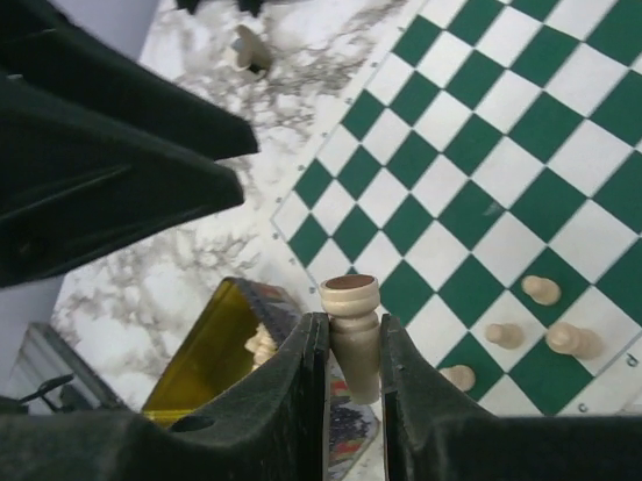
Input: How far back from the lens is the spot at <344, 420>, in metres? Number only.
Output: 0.33
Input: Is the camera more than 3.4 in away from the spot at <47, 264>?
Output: yep
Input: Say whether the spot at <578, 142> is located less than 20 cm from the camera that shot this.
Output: nope
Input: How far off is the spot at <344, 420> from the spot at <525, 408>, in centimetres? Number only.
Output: 12
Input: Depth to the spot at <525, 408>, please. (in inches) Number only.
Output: 11
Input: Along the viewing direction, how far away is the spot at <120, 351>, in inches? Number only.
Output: 25
